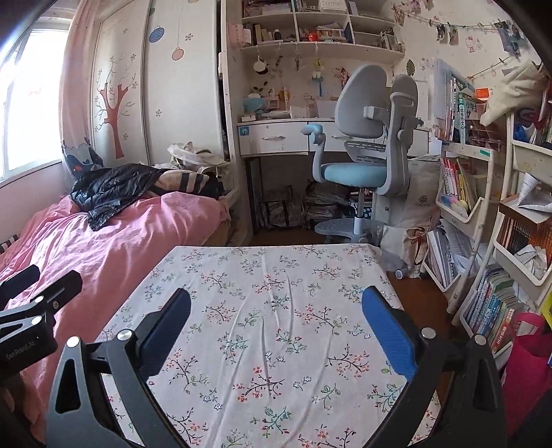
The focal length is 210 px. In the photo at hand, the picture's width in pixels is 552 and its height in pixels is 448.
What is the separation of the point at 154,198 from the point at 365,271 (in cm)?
73.3

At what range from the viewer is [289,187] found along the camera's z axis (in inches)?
68.28

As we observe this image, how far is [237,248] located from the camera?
503 millimetres

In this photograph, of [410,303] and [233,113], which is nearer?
[410,303]

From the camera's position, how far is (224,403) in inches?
6.99

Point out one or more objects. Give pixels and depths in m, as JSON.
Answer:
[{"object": "white desk", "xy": [276, 137], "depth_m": 1.161}]

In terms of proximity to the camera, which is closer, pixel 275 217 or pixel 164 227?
pixel 164 227

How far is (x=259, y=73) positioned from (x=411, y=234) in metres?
1.527

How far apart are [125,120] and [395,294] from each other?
176.6 cm

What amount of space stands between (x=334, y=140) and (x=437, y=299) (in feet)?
3.390

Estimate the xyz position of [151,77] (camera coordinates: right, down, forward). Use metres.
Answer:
(-0.851, -1.060, 0.979)

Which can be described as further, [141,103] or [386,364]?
[141,103]

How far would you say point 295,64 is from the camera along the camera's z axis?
1.295 metres

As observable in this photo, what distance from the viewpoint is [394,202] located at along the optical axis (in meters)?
1.000

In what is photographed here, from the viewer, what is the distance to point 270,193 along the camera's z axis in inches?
67.96

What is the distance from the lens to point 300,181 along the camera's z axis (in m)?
1.750

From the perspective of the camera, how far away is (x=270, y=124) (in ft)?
3.709

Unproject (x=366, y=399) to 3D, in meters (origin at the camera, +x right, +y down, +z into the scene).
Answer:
(0.101, 0.185, 0.163)
